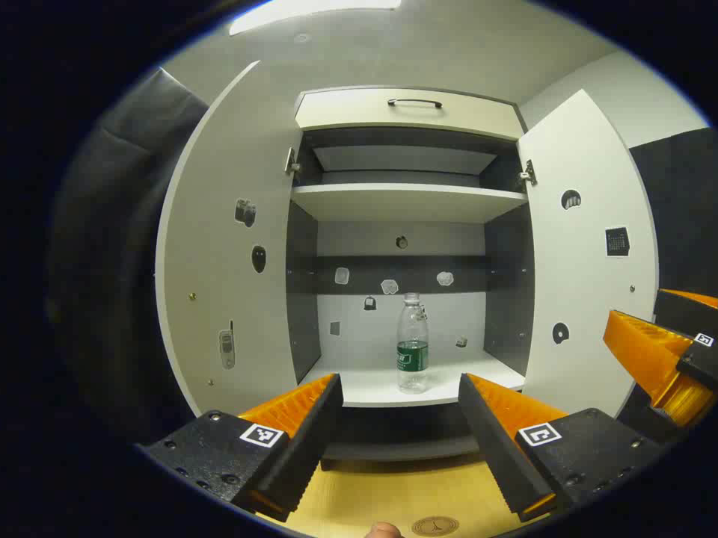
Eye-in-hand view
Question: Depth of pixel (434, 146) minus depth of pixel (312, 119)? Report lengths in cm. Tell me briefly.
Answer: About 7.5 centimeters further away.

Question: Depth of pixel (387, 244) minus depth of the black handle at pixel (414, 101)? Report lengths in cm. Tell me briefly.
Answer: About 27.3 centimeters further away.

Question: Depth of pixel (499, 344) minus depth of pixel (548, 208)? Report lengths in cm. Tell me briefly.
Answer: About 20.2 centimeters further away.

